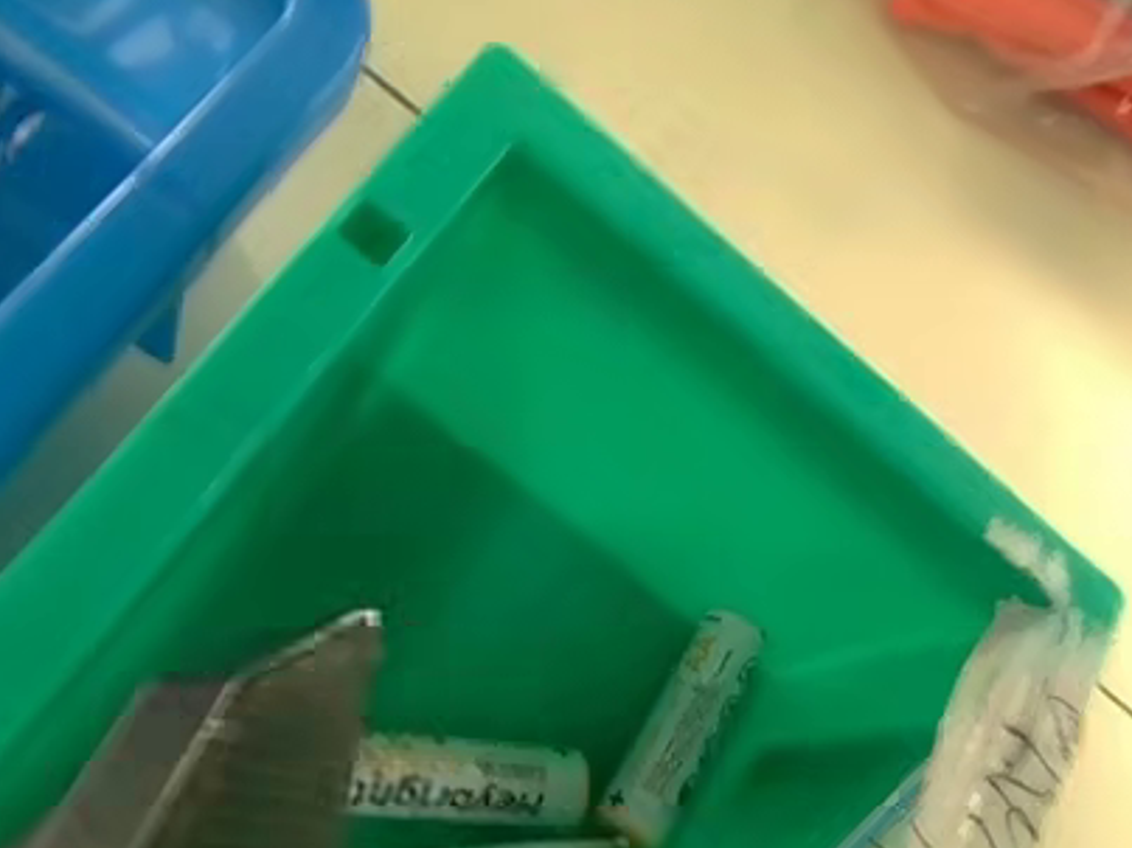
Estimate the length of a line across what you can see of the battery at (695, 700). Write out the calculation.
Physical span: about 4.9 cm
Edge pixels: (624, 835), (738, 619)
Span in pixels = sqrt((738 - 624)^2 + (835 - 619)^2) = 244 px
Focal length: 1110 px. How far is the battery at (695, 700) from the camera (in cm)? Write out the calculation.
Distance = focal length * physical span / span in pixels = 1110 * 4.9 / 244 = 22.3 cm
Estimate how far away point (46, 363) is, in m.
0.120
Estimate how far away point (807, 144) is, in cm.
30.1
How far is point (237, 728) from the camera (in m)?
0.071
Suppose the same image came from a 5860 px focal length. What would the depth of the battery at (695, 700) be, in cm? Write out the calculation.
Distance = focal length * physical span / span in pixels = 5860 * 4.9 / 244 = 117.7 cm
